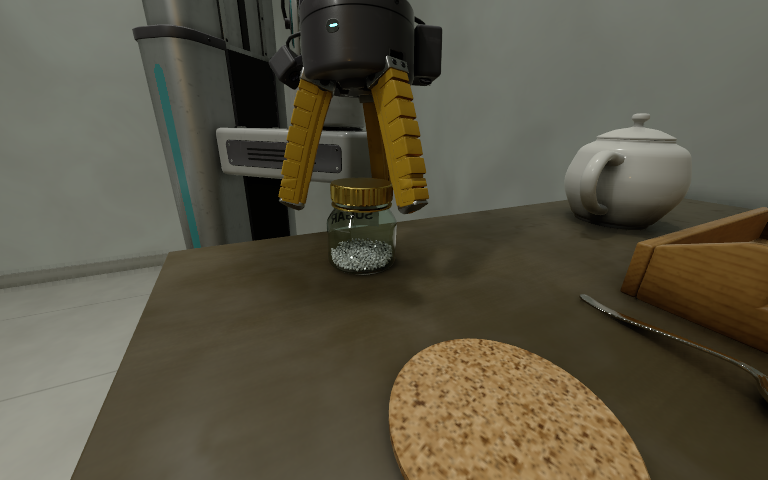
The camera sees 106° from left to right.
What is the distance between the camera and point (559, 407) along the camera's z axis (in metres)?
0.130

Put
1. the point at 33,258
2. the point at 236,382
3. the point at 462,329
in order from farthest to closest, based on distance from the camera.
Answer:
1. the point at 33,258
2. the point at 462,329
3. the point at 236,382

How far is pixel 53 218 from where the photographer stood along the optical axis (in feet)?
5.274

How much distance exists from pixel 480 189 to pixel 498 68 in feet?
1.396

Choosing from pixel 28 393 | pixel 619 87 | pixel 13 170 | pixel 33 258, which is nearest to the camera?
pixel 619 87

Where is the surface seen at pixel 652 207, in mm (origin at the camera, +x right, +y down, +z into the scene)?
(340, -41, 366)

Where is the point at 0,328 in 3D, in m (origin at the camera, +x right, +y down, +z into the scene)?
(-1.719, 0.397, 1.299)

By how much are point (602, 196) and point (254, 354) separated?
0.442 meters

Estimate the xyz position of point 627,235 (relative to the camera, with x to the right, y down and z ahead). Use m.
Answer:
(0.316, -0.006, 0.376)

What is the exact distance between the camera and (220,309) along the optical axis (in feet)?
0.662

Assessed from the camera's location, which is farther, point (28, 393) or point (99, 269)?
point (99, 269)

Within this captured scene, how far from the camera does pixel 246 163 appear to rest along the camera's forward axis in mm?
499

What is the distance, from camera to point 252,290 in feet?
0.742

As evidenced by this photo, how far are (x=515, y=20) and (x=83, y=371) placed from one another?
6.460 feet

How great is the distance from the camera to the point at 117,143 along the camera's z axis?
162.6cm

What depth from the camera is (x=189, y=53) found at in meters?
0.448

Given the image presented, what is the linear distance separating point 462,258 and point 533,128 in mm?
841

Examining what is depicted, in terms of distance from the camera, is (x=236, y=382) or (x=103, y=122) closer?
(x=236, y=382)

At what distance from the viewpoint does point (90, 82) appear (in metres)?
1.502

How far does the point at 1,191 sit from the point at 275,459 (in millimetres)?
2383

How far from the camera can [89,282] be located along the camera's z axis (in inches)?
66.49

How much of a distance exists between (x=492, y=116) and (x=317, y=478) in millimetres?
1180

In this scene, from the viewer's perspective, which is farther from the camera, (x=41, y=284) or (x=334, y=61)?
(x=41, y=284)
